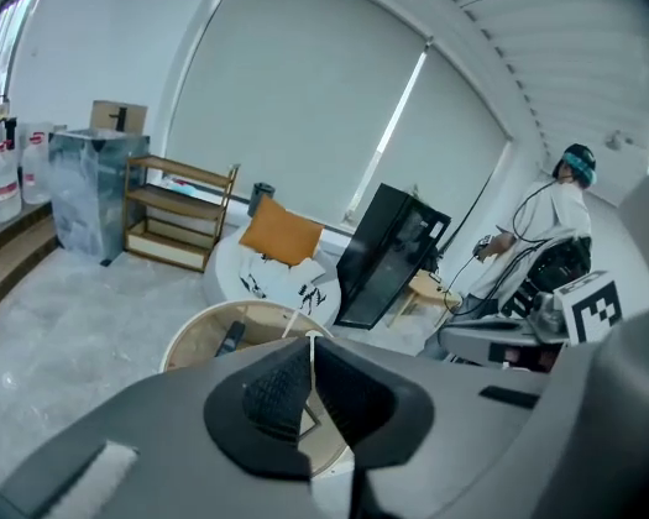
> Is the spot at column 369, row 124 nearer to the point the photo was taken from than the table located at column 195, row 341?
no
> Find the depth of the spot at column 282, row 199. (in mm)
~1590 millimeters
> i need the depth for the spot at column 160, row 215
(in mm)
~1161 millimeters
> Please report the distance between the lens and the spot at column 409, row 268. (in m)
~1.251 meters
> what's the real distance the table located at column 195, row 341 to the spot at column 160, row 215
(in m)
~1.303 meters
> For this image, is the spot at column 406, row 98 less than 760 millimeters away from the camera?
no
